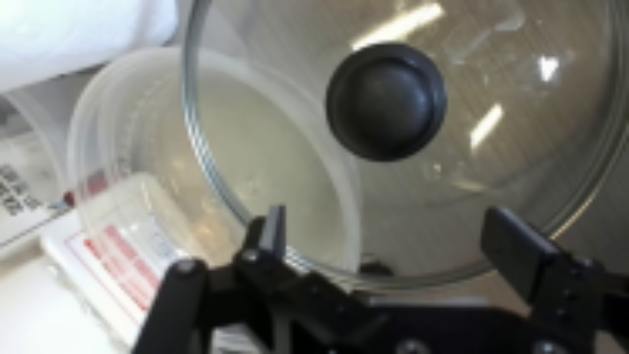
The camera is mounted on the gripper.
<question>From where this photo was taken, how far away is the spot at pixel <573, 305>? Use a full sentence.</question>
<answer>The distance between the camera and the spot at pixel <573, 305> comes out to 8.8 cm.</answer>
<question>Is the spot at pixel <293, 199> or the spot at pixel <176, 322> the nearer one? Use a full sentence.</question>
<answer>In this photo, of the spot at pixel <293, 199> and the spot at pixel <176, 322>, the one closer to the camera is the spot at pixel <176, 322>.</answer>
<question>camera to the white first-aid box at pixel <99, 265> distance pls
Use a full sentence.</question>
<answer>From the viewpoint of this photo, the white first-aid box at pixel <99, 265> is 35.6 cm away.</answer>
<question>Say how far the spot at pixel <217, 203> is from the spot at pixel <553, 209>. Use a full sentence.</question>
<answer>The distance from the spot at pixel <217, 203> to the spot at pixel <553, 209> is 28.3 cm.</answer>
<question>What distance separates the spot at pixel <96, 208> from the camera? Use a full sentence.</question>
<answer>From the viewpoint of this photo, the spot at pixel <96, 208> is 35.3 cm away.</answer>
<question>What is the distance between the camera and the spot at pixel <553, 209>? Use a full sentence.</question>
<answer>Looking through the camera, the spot at pixel <553, 209> is about 23.6 cm away.</answer>
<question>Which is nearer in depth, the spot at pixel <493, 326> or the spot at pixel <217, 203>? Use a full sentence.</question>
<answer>Between the spot at pixel <493, 326> and the spot at pixel <217, 203>, the lens is nearest to the spot at pixel <493, 326>.</answer>
